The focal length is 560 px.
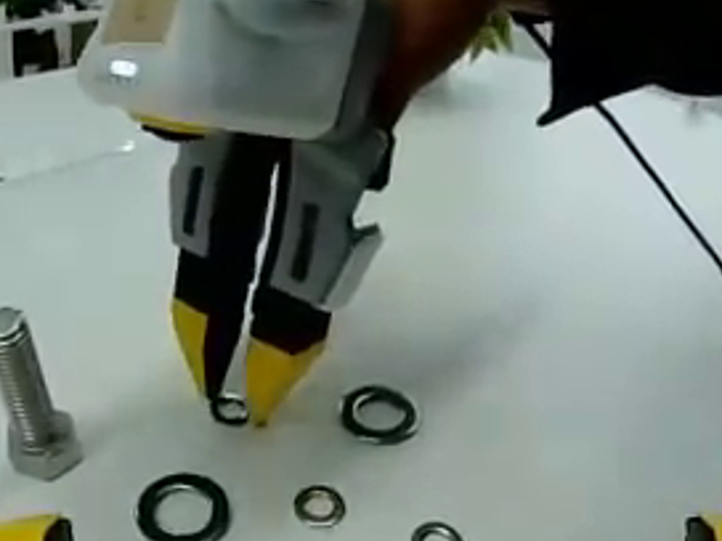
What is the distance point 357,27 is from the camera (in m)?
0.147

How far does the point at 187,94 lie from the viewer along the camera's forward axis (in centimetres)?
12.2

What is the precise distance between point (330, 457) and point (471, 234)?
0.840 ft

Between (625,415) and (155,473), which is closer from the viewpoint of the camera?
(155,473)

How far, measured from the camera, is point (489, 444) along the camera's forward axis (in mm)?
237

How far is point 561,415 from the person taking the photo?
0.258 metres

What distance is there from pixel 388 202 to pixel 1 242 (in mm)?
314

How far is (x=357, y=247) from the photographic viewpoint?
7.30 inches

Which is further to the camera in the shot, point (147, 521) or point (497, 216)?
point (497, 216)

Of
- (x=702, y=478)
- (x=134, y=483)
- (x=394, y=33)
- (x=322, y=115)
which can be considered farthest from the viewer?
(x=702, y=478)

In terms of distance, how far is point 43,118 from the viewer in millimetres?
649

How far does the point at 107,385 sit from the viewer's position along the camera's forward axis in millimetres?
241

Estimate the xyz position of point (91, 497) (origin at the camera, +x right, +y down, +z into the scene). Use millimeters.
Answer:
(-103, 86, 185)

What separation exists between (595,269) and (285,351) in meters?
0.294

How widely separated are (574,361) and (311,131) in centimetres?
21.9

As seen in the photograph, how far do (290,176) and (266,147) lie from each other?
0.030 metres

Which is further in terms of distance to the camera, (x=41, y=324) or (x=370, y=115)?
(x=41, y=324)

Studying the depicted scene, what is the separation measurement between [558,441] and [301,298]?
0.141 m

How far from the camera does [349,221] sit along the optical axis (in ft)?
0.602

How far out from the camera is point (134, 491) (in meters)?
0.191

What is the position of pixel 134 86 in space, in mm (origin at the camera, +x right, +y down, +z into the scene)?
(-55, -45, 124)

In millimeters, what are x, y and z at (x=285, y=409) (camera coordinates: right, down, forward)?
(-34, 62, 244)

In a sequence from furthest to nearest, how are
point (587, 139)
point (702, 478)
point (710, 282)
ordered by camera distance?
point (587, 139), point (710, 282), point (702, 478)
